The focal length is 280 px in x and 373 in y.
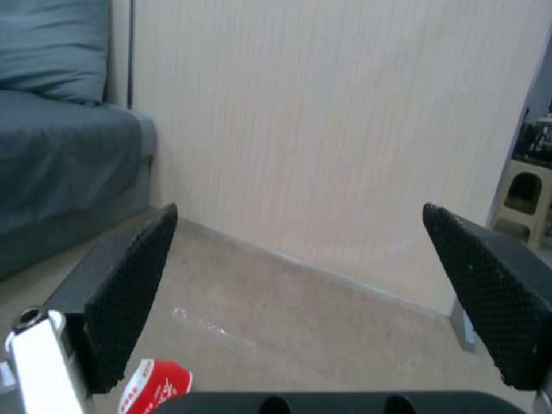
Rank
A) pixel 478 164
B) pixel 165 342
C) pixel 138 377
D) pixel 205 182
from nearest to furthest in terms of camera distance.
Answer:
pixel 138 377 < pixel 165 342 < pixel 478 164 < pixel 205 182

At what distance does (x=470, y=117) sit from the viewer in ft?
2.648

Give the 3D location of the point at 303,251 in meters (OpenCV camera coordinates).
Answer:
(0.099, 0.122, 1.053)

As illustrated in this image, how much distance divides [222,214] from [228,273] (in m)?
0.246

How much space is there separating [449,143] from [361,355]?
535 millimetres

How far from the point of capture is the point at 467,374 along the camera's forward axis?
30.06 inches

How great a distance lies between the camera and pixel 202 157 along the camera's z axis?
3.506 feet

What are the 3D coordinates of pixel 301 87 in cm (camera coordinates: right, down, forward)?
(7.7, -29.7, 91.7)

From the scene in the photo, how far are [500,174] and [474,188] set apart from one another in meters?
0.073

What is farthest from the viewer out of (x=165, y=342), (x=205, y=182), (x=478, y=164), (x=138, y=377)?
(x=205, y=182)

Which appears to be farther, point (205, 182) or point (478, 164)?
point (205, 182)

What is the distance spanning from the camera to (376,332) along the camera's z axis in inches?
32.48

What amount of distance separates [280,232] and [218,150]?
1.071 ft

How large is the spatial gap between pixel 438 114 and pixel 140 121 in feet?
3.226

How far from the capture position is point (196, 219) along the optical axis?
1.136 m

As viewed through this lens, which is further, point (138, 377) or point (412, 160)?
point (412, 160)

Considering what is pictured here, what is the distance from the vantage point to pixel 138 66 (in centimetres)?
105.0

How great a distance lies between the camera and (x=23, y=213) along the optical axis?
0.637 metres

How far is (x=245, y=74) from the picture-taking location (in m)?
0.954

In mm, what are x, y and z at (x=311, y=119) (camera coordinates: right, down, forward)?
(112, -220, 933)

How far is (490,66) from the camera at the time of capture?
76.5 cm

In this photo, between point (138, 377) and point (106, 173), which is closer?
point (138, 377)

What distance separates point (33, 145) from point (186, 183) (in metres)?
0.514
